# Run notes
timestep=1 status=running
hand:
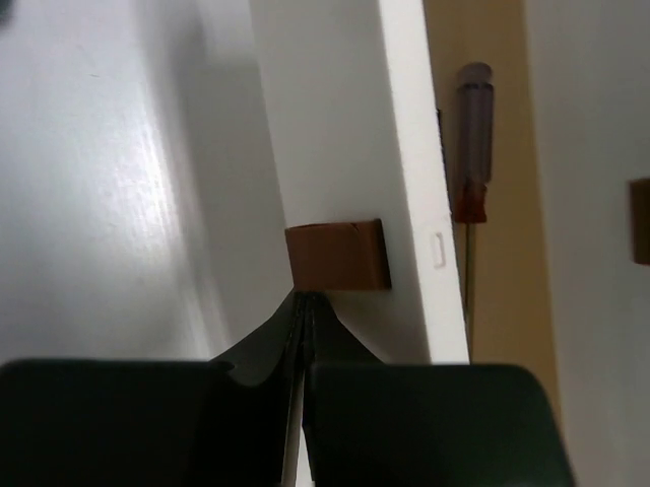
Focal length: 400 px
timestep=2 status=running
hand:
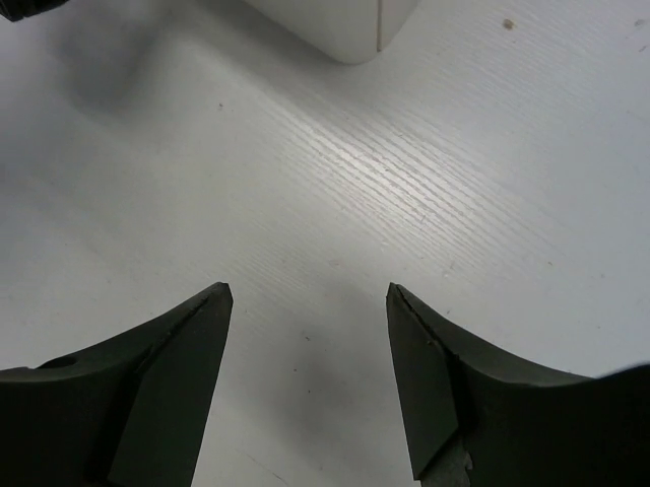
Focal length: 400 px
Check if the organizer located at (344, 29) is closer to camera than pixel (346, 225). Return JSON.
{"value": true}
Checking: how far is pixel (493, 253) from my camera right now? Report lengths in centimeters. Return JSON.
{"value_cm": 24.4}
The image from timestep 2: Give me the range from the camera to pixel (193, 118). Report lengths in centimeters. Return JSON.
{"value_cm": 26.5}
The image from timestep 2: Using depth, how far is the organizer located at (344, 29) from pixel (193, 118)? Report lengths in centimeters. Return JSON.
{"value_cm": 11.6}
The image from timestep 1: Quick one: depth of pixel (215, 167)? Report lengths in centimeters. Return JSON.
{"value_cm": 22.0}
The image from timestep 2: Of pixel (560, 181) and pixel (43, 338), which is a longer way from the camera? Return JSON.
{"value": "pixel (43, 338)"}
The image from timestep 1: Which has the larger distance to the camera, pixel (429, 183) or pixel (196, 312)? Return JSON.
{"value": "pixel (196, 312)"}
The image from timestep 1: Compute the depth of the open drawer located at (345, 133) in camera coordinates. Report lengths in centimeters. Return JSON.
{"value_cm": 10.6}
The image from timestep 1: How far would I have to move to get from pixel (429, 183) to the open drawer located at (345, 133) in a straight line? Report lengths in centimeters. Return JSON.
{"value_cm": 2.7}
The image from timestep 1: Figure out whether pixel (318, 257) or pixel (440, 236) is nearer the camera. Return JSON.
{"value": "pixel (440, 236)"}
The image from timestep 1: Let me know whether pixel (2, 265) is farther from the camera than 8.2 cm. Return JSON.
{"value": true}
